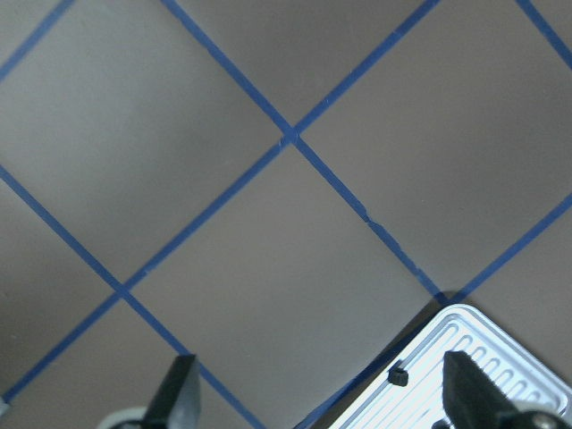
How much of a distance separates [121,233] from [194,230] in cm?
7.5

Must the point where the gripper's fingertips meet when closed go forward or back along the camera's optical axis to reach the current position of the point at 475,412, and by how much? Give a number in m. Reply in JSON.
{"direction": "back", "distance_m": 0.040}

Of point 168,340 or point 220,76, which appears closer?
point 220,76

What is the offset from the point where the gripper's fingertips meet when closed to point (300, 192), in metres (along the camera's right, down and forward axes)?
(0.001, -0.080, 0.255)

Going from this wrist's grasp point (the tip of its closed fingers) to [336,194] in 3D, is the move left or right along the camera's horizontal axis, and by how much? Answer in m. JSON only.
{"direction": "right", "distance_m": 0.037}

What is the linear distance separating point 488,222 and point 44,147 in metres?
0.450

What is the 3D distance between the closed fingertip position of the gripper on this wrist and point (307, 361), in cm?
30.0

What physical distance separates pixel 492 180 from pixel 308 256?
0.195 m

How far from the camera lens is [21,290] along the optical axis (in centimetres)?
43.8

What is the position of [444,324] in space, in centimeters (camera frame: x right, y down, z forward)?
(16.3, 11.4, 43.1)

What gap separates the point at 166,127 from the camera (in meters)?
0.408

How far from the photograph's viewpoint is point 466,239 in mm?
418

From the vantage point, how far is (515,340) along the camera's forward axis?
1.420ft

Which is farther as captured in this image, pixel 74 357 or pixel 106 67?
pixel 74 357

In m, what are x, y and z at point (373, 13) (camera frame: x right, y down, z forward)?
(0.079, -0.187, 0.387)

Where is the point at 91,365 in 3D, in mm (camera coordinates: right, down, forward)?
(-213, 164, 450)

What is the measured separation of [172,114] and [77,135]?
0.099 m

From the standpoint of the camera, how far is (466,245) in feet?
1.374

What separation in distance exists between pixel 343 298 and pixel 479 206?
16.4cm

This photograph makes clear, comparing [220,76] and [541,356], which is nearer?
[220,76]

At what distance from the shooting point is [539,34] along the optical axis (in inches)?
15.18

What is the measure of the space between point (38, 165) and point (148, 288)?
16.5 centimetres

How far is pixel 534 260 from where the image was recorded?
0.419m

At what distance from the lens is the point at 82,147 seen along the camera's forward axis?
41.4cm

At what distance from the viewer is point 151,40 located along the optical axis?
1.299 ft
